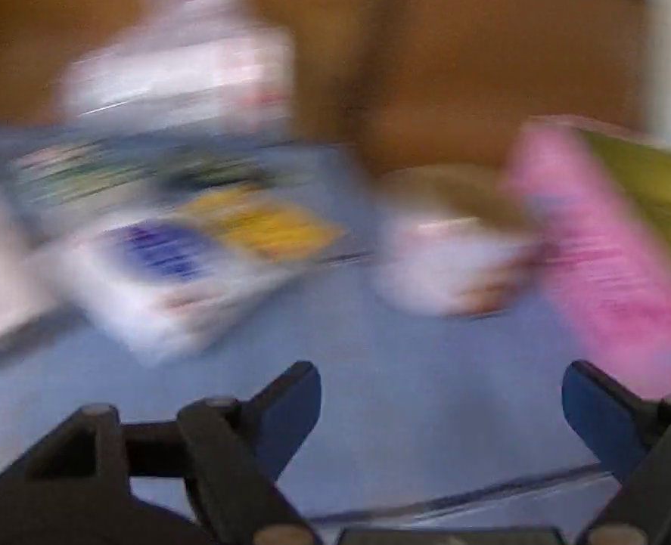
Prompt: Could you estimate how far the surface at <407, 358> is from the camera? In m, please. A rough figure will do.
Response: The depth is 0.27 m.

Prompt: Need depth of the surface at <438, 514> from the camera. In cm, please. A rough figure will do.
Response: Roughly 20 cm.

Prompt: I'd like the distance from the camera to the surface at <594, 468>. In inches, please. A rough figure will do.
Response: Approximately 9 in.

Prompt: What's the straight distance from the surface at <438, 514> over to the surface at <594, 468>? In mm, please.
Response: Best guess: 82 mm.

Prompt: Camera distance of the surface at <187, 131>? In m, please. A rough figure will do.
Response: Around 0.40 m.

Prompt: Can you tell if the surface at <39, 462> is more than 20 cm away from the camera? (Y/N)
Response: N

